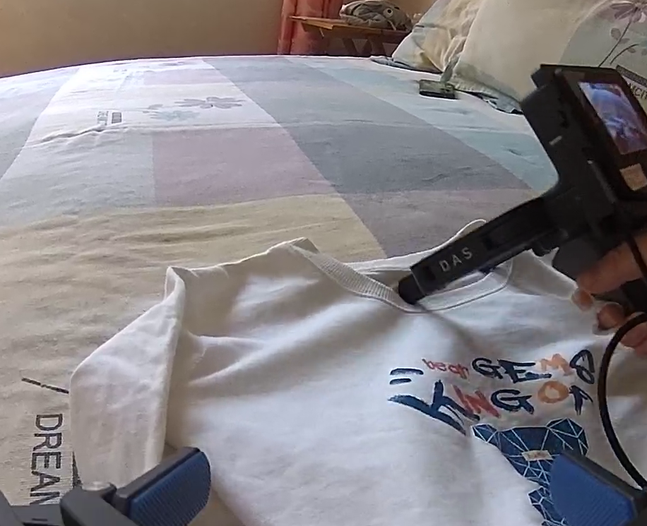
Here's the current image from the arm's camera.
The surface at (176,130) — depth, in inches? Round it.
26 in
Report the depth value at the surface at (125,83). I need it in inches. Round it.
38 in
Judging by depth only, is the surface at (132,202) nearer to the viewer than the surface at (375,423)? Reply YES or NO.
NO
